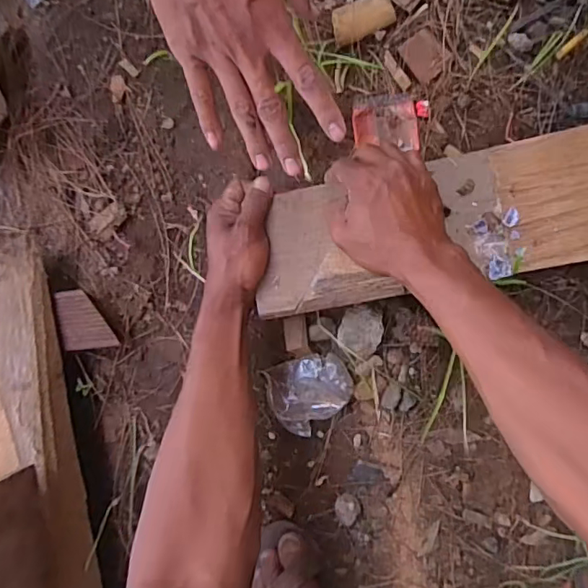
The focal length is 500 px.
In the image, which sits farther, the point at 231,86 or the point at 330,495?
the point at 330,495

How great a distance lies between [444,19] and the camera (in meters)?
0.53

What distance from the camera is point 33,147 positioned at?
0.58 meters

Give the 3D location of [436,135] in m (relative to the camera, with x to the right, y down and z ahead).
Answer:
(0.161, -0.178, 0.539)

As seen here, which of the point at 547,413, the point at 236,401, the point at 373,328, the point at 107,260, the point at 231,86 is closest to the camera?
the point at 547,413

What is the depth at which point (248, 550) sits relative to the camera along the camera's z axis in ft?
1.27

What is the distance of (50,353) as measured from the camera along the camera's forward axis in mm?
557

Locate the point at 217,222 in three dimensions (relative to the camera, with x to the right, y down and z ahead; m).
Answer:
(-0.071, -0.070, 0.482)

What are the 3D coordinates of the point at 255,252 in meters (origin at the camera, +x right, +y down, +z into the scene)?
(-0.034, -0.041, 0.473)

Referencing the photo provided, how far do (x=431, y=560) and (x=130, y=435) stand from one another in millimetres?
361

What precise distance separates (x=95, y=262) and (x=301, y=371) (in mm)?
277

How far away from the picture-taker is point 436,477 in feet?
1.79

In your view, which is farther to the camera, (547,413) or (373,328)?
(373,328)

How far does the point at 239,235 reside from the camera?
468 mm

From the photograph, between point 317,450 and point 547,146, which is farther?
point 317,450

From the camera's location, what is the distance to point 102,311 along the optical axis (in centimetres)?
61.9

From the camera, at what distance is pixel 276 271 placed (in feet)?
1.61

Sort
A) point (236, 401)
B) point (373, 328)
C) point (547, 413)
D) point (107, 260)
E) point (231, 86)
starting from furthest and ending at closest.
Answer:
point (107, 260)
point (373, 328)
point (236, 401)
point (231, 86)
point (547, 413)

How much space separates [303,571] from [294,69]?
1.594 feet

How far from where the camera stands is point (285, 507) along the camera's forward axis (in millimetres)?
574

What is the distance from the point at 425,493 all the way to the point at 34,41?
0.68 m

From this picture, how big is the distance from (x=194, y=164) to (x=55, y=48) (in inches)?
8.49

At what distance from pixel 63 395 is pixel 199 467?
23.4 cm
